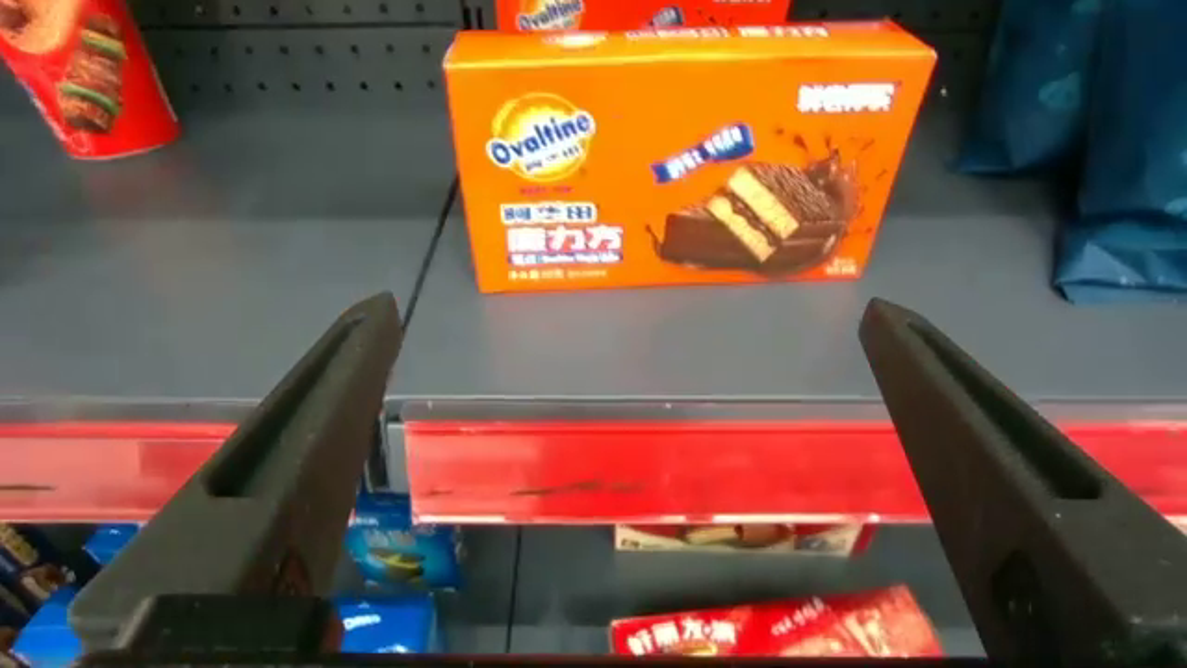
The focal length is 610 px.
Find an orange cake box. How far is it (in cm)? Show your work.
Pixel: (681, 151)
Opposite edges: (459, 162), (902, 152)
Apparent size = sqrt((902 - 459)^2 + (162 - 152)^2) = 443 px
True size ≈ 17.4 cm
Distance = focal length * true size / apparent size = 610 * 17.4 / 443 = 24.0 cm
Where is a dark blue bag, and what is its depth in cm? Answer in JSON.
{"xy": [1024, 136], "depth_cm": 33.5}
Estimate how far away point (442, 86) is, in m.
0.448
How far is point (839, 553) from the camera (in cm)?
61.9
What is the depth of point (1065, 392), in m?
0.226
